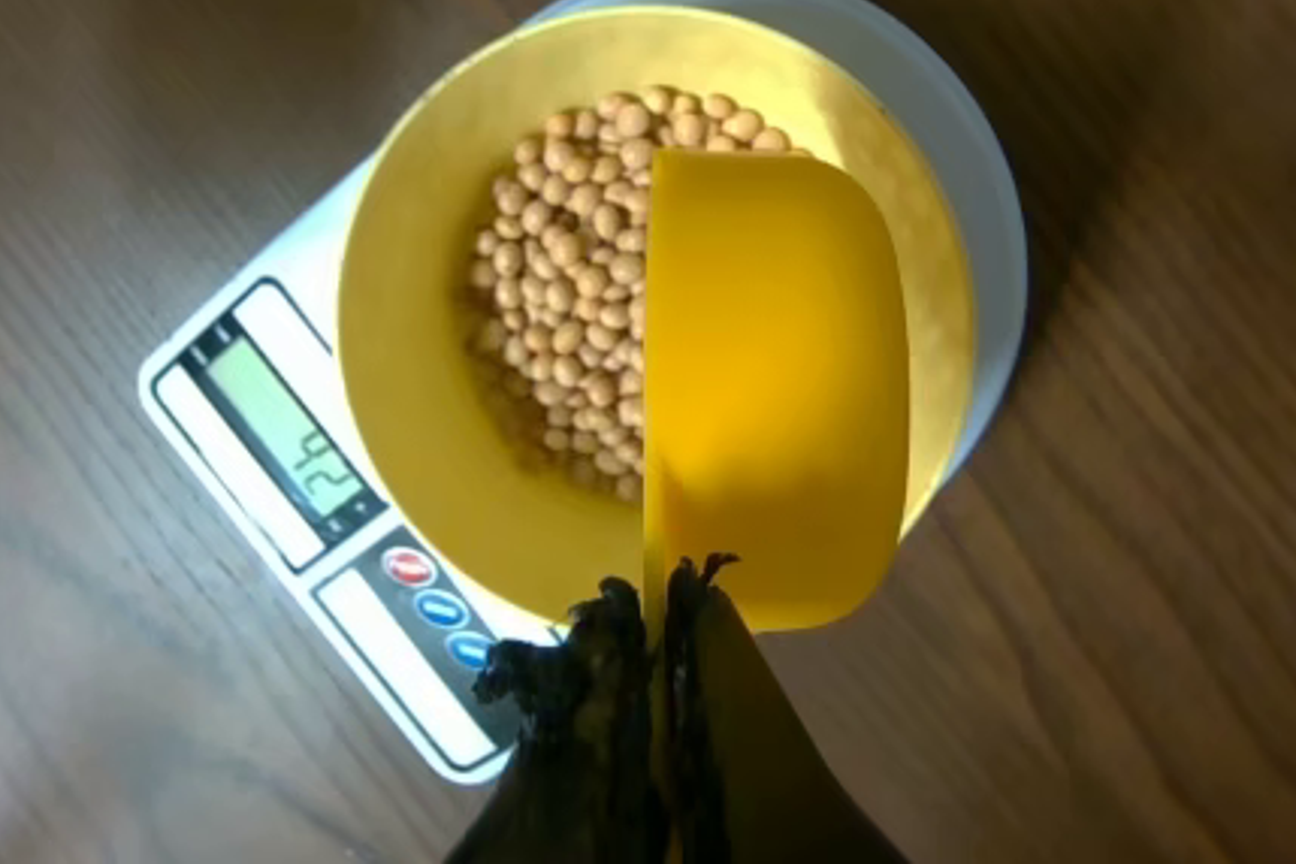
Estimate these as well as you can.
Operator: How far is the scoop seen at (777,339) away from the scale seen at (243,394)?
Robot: 190 millimetres
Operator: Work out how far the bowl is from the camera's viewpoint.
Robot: 208 millimetres
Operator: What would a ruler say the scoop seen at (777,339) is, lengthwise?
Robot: 60 millimetres
